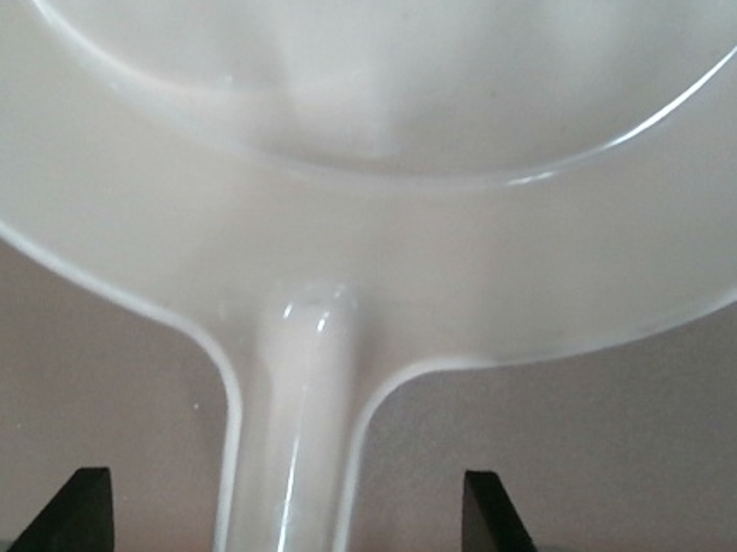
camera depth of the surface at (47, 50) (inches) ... 6
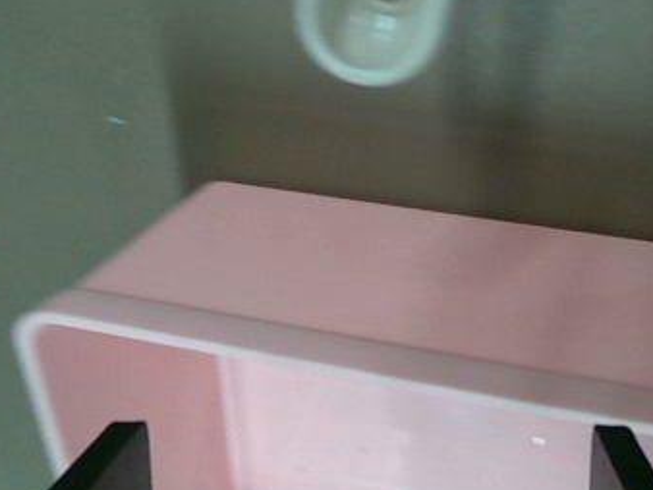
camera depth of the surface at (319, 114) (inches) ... 11
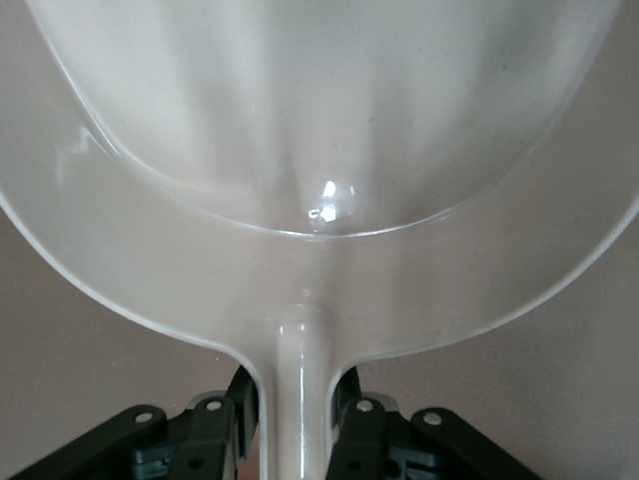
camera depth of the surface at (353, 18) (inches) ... 5
